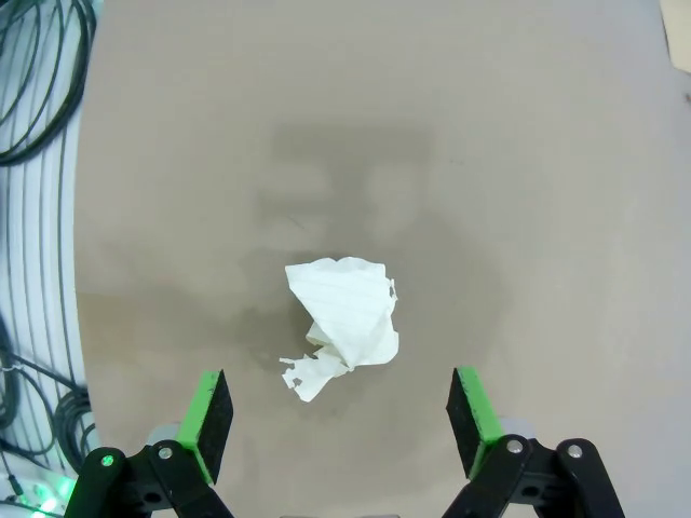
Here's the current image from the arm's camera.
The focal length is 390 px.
Question: Which is closer: the spot at pixel (558, 195), the spot at pixel (62, 198)? Tell me briefly.
Answer: The nearer one is the spot at pixel (558, 195).

Question: From where this photo was taken, how far away is the spot at pixel (381, 379)? I need it in mm. Tell me briefly.
Answer: 203 mm.

Question: how far the spot at pixel (271, 397) from the spot at pixel (381, 379)
I need it in mm. Tell me briefly.
Answer: That's roughly 61 mm.

Question: For this image, determine the depth of the spot at pixel (271, 397). I need it in mm. Tell me briefly.
Answer: That's 204 mm.

Question: Estimate the distance between the camera and the spot at pixel (646, 67). I need it in mm. Tell me briefly.
Answer: Around 176 mm.

Question: I'd like to know the distance between the spot at pixel (62, 198) and the spot at pixel (558, 195). I need it in mm. Tell me briefly.
Answer: I get 424 mm.

Question: Distance of the spot at pixel (80, 228) from the lens? I need it in mm. Tell me briefly.
Answer: The spot at pixel (80, 228) sits about 186 mm away.

Question: From where this photo was taken, how far away is the spot at pixel (286, 288)? I need it in mm. Tell me briefly.
Answer: It's about 194 mm away.

